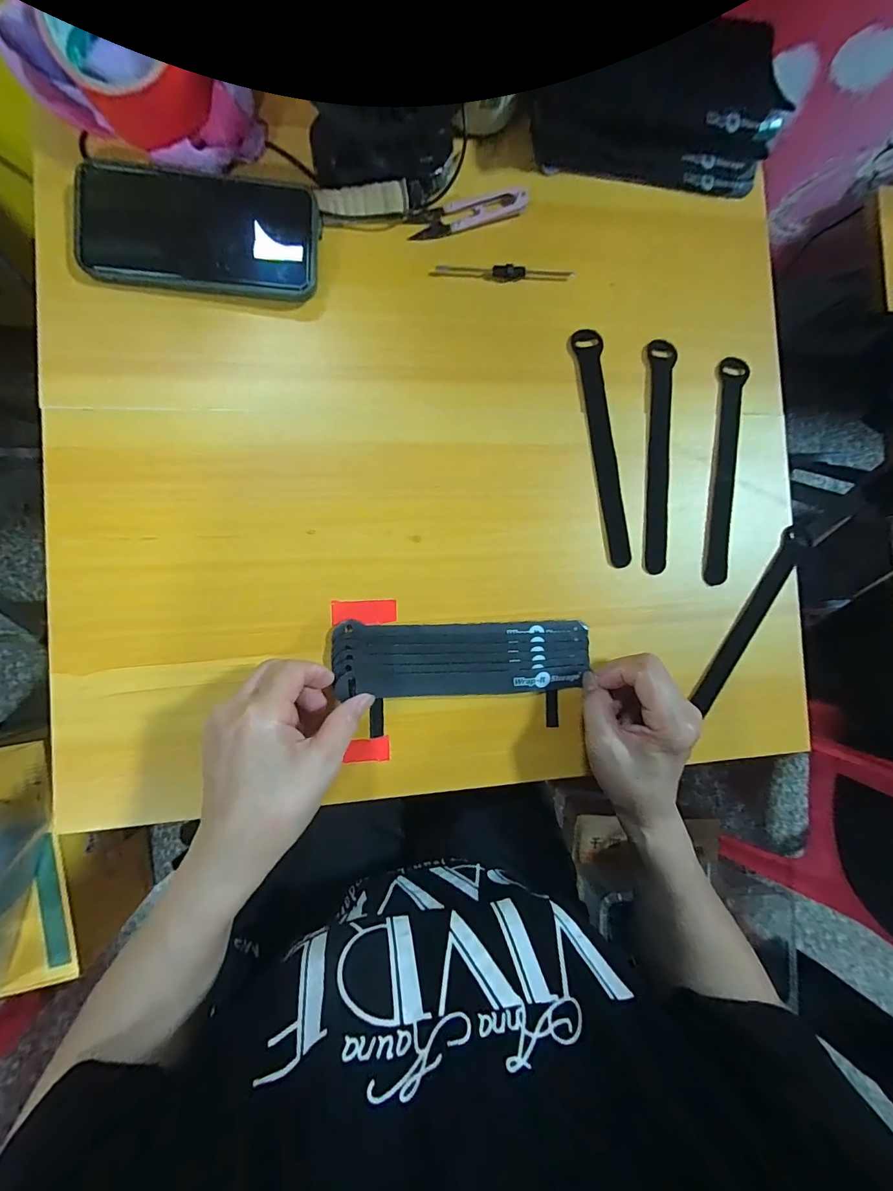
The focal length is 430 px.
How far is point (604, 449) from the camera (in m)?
0.35
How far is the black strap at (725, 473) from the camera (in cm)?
37.2
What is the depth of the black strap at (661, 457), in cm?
36.4
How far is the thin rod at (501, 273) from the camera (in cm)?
34.9
